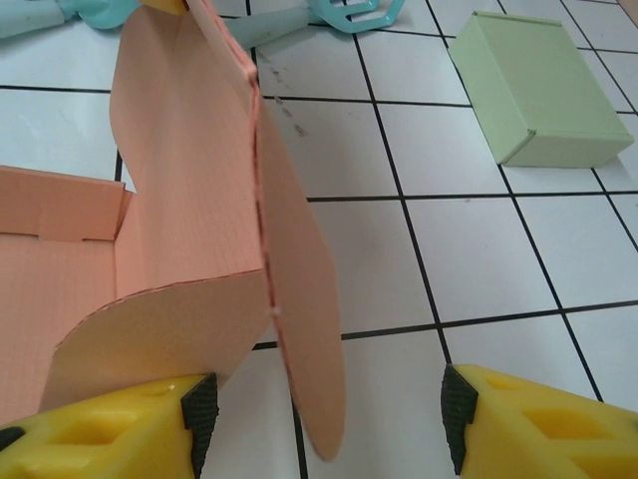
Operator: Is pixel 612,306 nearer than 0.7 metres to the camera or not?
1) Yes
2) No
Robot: 1
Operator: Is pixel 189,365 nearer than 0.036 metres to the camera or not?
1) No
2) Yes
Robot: 1
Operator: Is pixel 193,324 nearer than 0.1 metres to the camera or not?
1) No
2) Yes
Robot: 2
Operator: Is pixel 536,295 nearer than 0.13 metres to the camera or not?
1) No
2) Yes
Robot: 1
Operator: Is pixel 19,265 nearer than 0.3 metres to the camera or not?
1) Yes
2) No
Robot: 1
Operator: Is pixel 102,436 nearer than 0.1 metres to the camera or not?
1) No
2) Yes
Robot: 2
